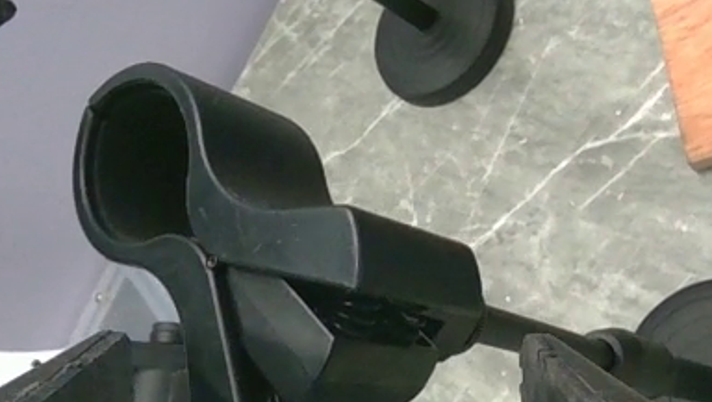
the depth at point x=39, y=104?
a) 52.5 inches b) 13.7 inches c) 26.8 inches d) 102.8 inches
c
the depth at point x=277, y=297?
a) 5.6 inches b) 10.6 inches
a
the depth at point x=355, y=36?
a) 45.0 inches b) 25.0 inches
b
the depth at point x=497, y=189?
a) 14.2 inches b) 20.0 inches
b
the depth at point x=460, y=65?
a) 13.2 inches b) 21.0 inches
b
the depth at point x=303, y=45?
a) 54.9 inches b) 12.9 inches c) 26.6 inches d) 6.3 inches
c
